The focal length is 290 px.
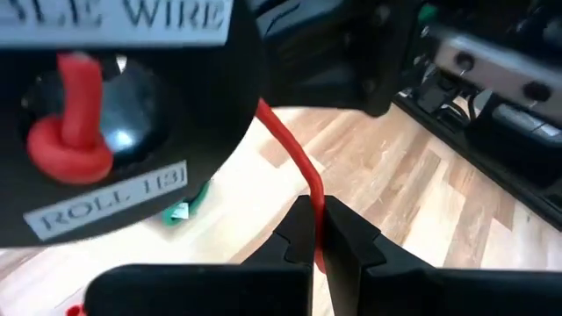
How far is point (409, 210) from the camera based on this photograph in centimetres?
36.5

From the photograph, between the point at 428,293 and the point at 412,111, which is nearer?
the point at 428,293

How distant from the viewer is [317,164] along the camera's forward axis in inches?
14.16

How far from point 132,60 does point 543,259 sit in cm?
53.8

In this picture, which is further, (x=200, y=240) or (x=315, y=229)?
(x=200, y=240)

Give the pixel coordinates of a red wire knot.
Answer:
(69, 149)

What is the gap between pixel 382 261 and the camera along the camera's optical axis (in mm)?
59

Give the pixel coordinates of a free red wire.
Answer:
(316, 206)

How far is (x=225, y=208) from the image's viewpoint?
28.8 centimetres

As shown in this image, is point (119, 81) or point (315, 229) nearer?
point (119, 81)

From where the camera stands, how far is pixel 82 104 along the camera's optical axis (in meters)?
0.046

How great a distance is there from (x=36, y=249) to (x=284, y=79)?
249mm

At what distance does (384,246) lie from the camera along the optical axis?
0.065 meters

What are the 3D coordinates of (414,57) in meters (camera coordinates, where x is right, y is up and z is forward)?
(0.044, 0.035, 0.095)

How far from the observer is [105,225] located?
0.222 ft

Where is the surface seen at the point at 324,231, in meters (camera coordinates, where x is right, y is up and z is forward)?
(0.013, -0.022, 0.087)

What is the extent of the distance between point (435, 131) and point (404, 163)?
4.42 inches

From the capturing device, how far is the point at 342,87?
0.108m

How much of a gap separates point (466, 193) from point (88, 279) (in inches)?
18.54
